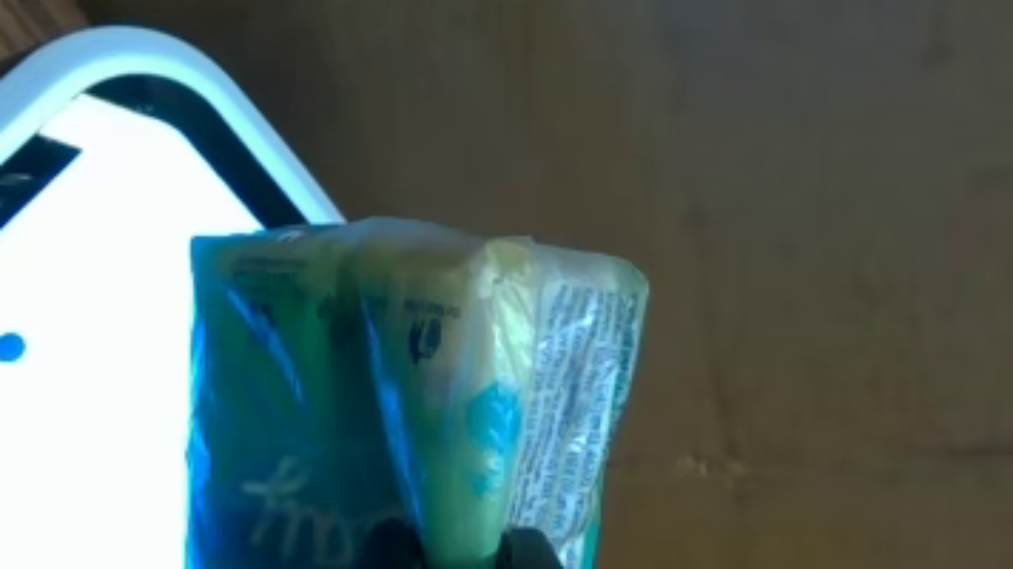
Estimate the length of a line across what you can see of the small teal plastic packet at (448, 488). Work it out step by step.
Actual size ≈ 4.7 cm
Edges: (191, 483), (598, 491)
Apparent size = √((598 - 191)² + (491 - 483)²) = 407 px
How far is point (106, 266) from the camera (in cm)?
13.5
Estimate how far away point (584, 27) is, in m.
0.191
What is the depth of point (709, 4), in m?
0.179
